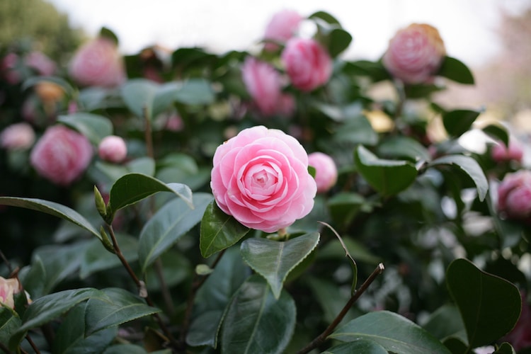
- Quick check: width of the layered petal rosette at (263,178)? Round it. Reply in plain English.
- The breadth of the layered petal rosette at (263,178) is about 7cm.
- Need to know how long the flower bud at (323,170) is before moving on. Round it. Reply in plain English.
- The maximum extent of the flower bud at (323,170) is roughly 4cm.
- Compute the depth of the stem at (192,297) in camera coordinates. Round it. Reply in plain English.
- The stem at (192,297) appears at a camera distance of 45cm.
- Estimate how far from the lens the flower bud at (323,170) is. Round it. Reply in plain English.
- The distance between the lens and the flower bud at (323,170) is 51cm.
